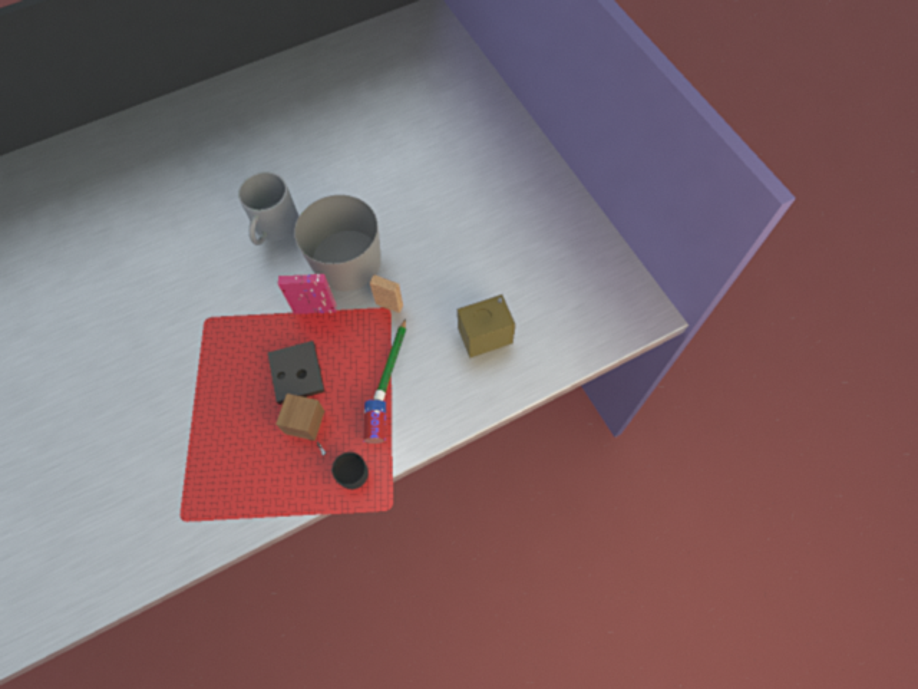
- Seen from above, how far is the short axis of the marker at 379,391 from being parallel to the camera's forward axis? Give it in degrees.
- Roughly 75 deg
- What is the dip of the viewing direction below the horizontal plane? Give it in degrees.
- Roughly 65 deg
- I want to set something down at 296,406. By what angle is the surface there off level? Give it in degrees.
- Roughly 0 deg
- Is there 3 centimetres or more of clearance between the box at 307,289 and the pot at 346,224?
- No
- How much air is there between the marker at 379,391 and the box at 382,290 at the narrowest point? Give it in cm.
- Roughly 2 centimetres
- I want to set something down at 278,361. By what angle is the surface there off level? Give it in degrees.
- Roughly 0 deg
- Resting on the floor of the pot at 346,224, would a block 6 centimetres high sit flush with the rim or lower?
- Yes
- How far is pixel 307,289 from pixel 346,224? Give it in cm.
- Roughly 18 centimetres
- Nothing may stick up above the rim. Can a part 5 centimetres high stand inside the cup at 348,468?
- No
